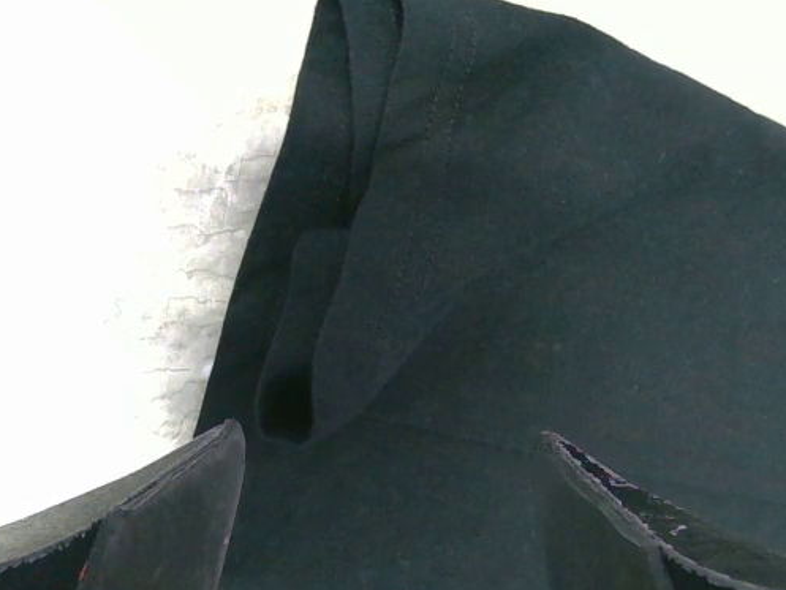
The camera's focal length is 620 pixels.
> How far are the fingers' ends from the black cloth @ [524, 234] in mm? Just the number.
85
